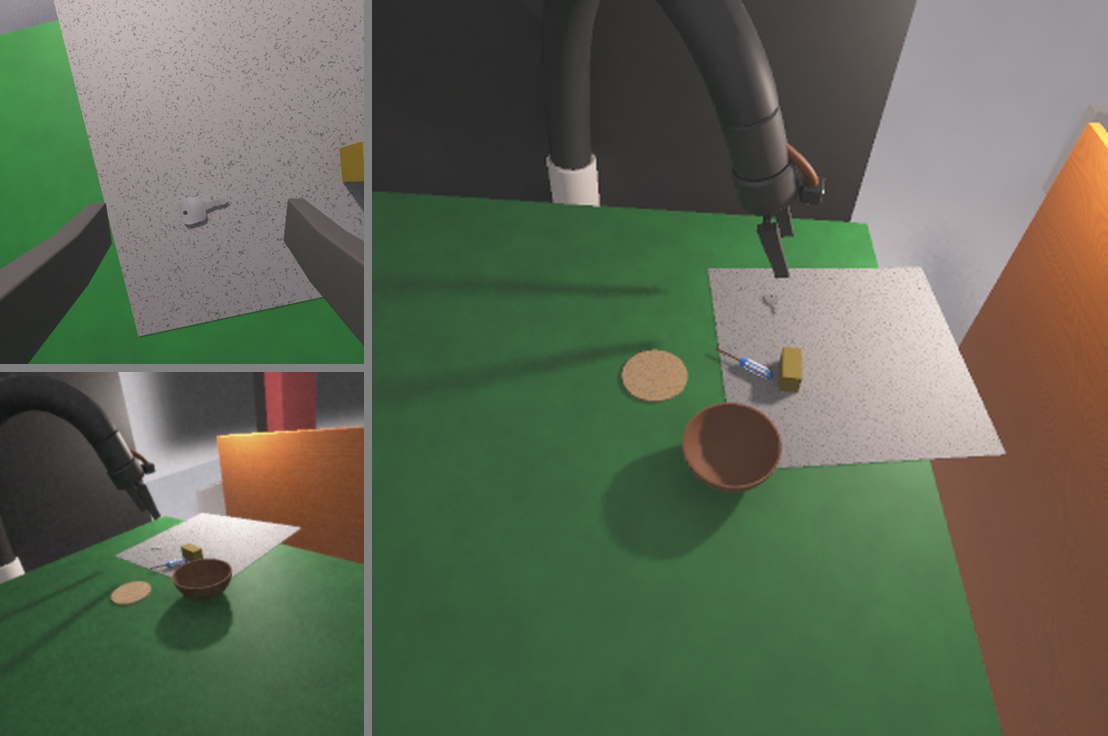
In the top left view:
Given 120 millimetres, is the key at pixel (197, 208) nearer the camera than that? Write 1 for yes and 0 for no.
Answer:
0
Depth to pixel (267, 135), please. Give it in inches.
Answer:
~8.3 inches
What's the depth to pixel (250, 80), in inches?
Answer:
~8.4 inches
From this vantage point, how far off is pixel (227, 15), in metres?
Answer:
~0.216 metres
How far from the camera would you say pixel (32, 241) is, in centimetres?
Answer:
~24.0 centimetres
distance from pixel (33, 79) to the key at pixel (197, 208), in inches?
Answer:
~7.9 inches
